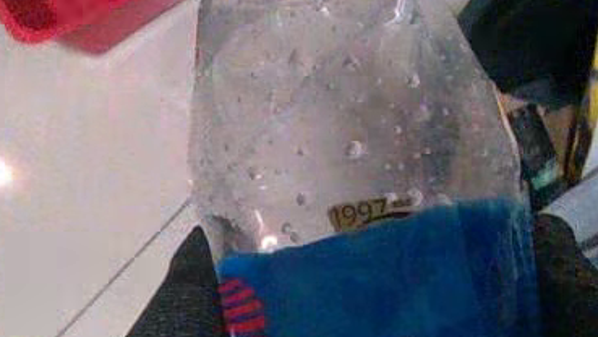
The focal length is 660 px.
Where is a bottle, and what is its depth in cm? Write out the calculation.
Pixel: (360, 201)
Endpoints: (201, 221), (521, 190)
Size in pixels = √((521 - 201)² + (221 - 190)²) = 321 px
Physical size ≈ 4.0 cm
Distance = focal length · physical size / size in pixels = 660 · 4.0 / 321 = 8.2 cm
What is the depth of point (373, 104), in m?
0.081
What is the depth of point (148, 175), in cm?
63.0
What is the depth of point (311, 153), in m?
0.079
